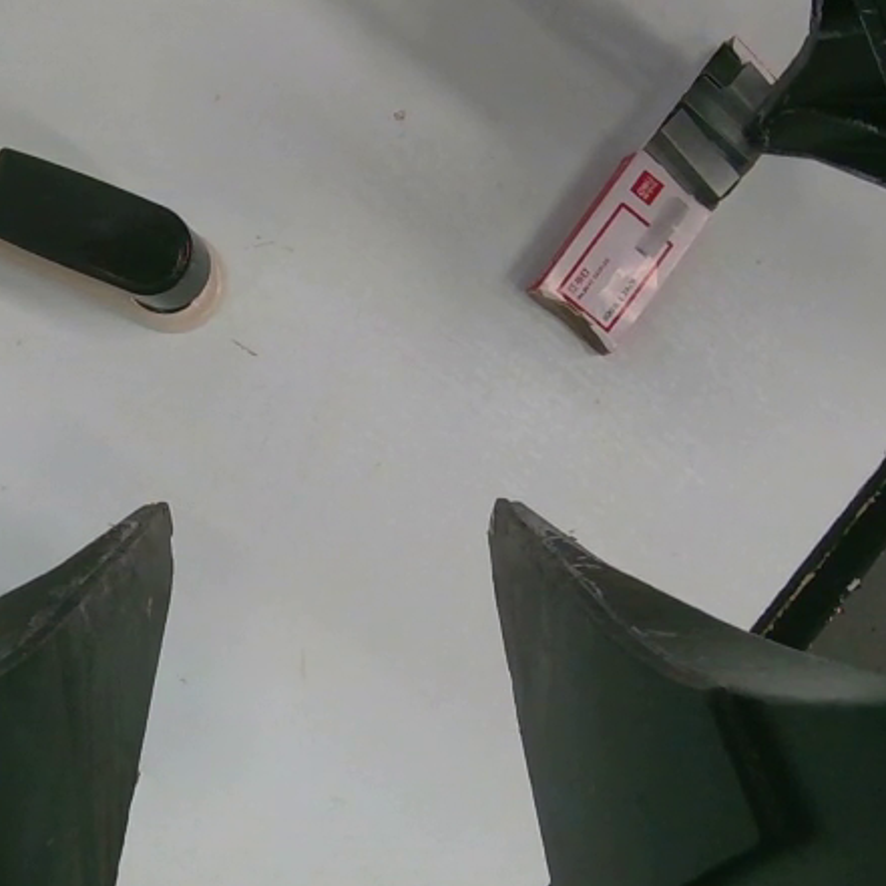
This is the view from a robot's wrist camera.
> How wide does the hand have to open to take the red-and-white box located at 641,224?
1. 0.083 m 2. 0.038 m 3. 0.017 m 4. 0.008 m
2
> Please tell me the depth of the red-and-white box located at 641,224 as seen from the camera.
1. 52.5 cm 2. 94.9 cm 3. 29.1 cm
3
